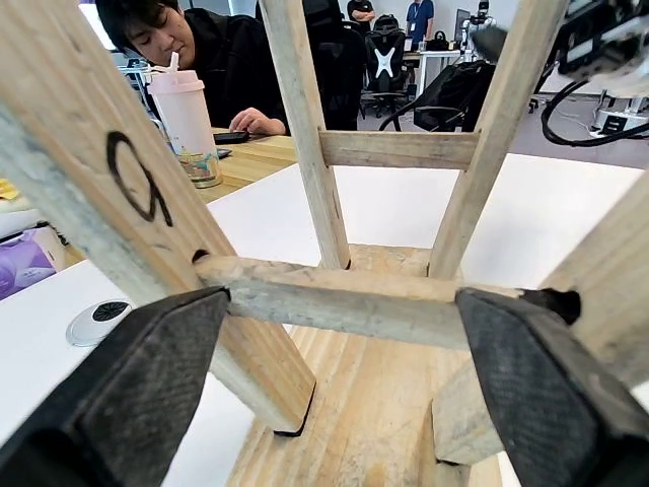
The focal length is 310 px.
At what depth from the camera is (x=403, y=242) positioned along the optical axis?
34.9 cm

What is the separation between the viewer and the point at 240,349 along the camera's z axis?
0.125 meters

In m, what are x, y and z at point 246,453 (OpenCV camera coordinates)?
(-0.049, 0.106, 0.176)

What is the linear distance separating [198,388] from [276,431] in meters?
0.119

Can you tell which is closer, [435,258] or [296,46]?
[296,46]

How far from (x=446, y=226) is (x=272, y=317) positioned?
0.172m

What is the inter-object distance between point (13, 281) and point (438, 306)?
44.5 centimetres

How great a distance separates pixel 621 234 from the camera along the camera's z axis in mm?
77

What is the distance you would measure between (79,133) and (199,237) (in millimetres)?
41

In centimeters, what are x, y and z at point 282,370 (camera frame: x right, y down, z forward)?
(-2.6, 5.4, 15.9)

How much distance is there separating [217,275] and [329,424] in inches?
4.96

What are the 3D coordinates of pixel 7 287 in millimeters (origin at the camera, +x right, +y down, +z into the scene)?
(-347, 22, 323)

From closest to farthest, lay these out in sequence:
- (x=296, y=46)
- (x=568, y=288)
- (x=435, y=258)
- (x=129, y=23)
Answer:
(x=568, y=288) → (x=296, y=46) → (x=435, y=258) → (x=129, y=23)

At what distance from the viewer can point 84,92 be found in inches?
3.10

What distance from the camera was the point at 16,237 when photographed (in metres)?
0.340

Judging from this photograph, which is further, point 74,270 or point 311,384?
point 74,270

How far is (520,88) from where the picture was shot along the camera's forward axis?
0.160 meters

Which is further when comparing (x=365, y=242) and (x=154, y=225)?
(x=365, y=242)

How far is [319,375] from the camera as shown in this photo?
208 mm

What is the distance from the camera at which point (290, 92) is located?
19.4 cm

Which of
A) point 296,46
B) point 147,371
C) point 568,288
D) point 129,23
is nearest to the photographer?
point 147,371

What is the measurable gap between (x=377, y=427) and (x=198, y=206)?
0.503 feet

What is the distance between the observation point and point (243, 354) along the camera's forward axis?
0.417 ft
